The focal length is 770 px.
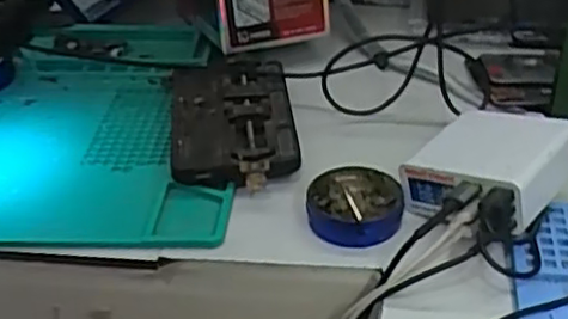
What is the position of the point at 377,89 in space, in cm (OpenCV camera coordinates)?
(7.5, -5.7, 62.3)

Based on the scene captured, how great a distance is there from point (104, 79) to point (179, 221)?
0.200 m

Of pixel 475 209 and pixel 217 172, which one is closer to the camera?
pixel 475 209

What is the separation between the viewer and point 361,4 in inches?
31.02

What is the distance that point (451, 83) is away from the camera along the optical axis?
62.8cm

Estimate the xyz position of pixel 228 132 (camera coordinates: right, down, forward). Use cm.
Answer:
(-3.8, -1.9, 55.5)

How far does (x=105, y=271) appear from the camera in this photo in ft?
1.600

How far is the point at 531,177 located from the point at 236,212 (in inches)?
7.57

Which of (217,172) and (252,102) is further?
(252,102)

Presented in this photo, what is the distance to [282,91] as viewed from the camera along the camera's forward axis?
2.000ft

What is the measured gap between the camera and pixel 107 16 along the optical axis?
0.717m

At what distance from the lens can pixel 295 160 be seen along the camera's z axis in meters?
0.527

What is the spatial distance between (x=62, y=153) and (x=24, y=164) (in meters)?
0.026

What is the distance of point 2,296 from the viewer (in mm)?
515

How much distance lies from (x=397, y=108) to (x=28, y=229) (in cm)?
28.7

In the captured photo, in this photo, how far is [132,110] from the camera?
0.623 m

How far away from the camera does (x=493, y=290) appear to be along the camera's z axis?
0.445 meters

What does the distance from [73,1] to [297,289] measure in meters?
0.358

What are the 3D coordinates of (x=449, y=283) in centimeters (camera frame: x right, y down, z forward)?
(9.8, 7.4, 45.0)

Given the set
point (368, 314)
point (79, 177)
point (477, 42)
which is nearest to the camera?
point (368, 314)

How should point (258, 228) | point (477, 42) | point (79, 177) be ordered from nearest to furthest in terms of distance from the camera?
point (258, 228) → point (79, 177) → point (477, 42)

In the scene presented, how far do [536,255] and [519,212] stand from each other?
0.028 m

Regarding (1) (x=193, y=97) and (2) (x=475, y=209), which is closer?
(2) (x=475, y=209)
